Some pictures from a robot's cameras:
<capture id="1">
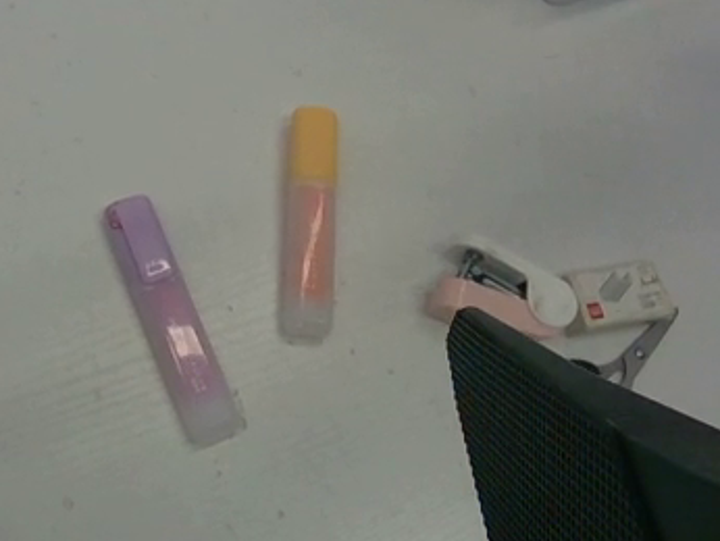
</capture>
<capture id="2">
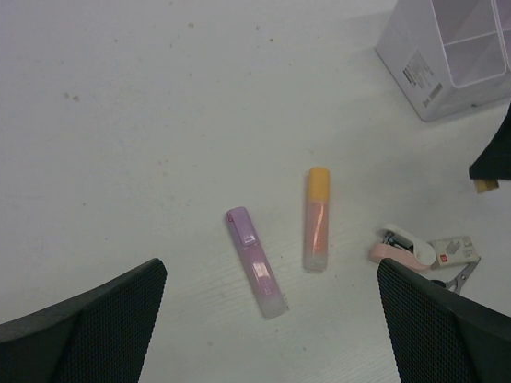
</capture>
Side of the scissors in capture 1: right.
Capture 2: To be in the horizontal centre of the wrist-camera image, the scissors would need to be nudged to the left.
